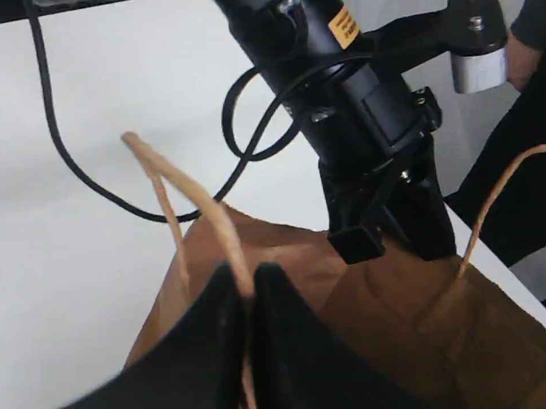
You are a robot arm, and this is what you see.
[INFO] nearer the camera, pixel (307, 189) or pixel (317, 126): pixel (317, 126)
[INFO] depth to pixel (32, 76) (inches): 31.0
[INFO] nearer item, pixel (183, 142) vs pixel (373, 182): pixel (373, 182)
[INFO] camera range to pixel (417, 41) (inches): 11.5
